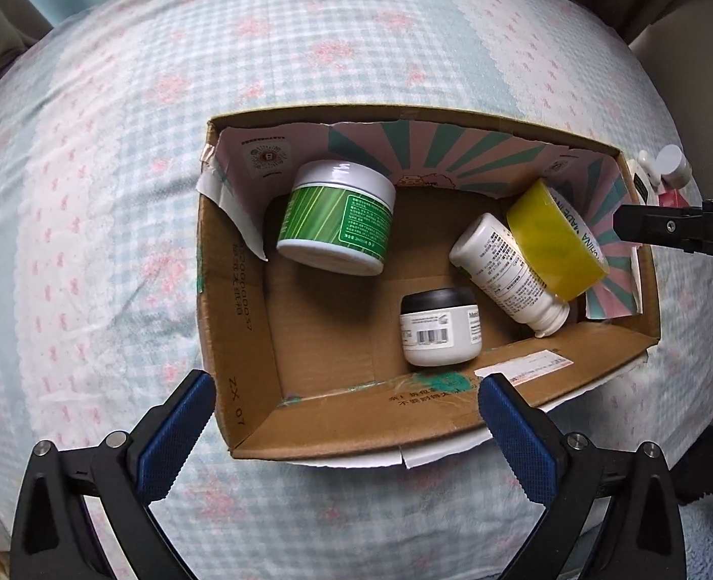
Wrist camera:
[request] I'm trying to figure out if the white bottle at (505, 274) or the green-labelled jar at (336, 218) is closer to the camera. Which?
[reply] the green-labelled jar
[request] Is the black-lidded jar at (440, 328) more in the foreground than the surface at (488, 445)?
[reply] yes
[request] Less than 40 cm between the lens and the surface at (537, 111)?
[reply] yes
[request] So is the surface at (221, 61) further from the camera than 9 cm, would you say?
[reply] yes
